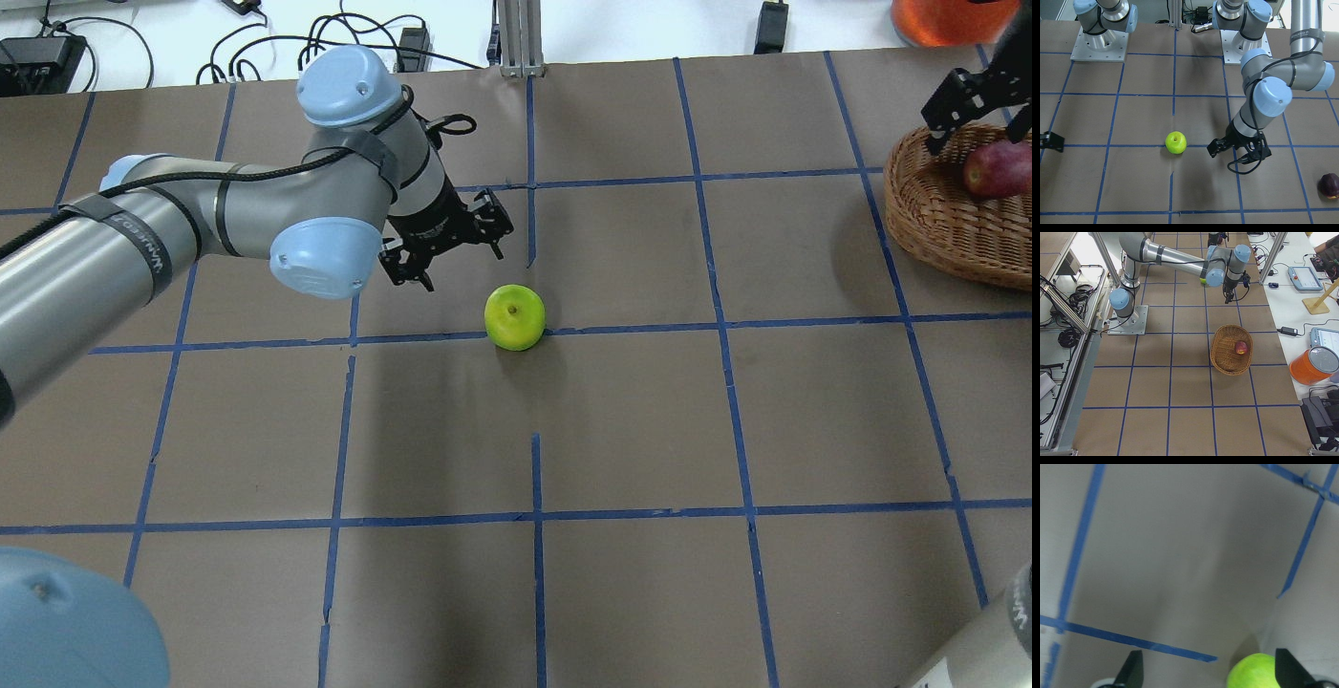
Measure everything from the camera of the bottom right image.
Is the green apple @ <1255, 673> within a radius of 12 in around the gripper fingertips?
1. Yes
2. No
1. Yes
